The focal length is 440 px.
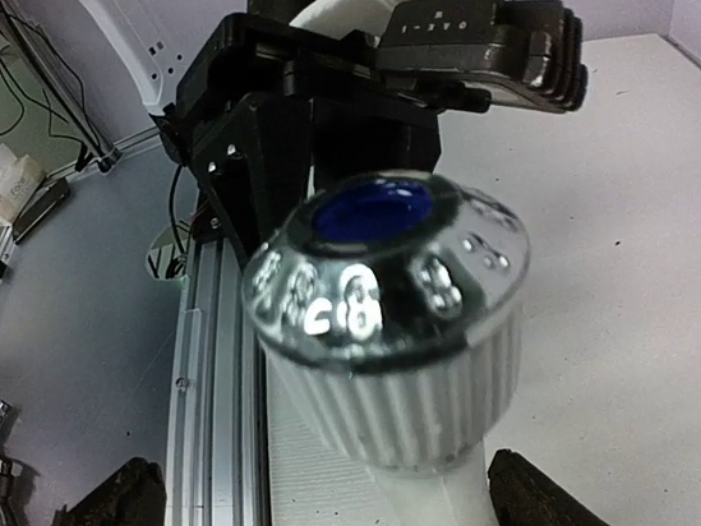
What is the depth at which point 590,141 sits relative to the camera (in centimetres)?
46.9

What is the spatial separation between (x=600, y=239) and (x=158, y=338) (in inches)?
18.54

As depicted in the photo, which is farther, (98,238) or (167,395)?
(98,238)

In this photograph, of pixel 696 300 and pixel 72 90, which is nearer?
pixel 696 300

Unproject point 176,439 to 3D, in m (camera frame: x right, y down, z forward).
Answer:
(-0.159, 0.165, 0.363)

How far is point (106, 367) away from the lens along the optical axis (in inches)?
17.08

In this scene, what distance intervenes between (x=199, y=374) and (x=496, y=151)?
41.1 centimetres

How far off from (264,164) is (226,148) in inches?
0.96

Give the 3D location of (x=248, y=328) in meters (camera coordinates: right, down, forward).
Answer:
(-0.100, 0.065, 0.423)

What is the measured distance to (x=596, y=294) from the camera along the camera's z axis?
1.185 feet

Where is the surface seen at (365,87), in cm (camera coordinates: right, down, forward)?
(0.6, -6.2, 14.8)

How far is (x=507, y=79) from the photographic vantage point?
0.09 meters

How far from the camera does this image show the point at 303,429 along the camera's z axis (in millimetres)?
359

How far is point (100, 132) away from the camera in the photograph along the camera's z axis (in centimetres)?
65.3

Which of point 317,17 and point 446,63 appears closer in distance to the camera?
point 446,63

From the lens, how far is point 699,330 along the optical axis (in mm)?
311

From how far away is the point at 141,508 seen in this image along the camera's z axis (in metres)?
0.08

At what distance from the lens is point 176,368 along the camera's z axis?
0.41m

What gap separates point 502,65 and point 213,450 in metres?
0.37

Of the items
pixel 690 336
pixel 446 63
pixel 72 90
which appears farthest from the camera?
pixel 72 90

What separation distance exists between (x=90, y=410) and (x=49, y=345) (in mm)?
145

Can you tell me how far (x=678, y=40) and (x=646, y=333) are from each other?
0.61 meters

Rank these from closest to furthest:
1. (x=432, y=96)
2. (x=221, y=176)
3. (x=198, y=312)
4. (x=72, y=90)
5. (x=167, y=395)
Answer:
(x=432, y=96) < (x=221, y=176) < (x=167, y=395) < (x=198, y=312) < (x=72, y=90)
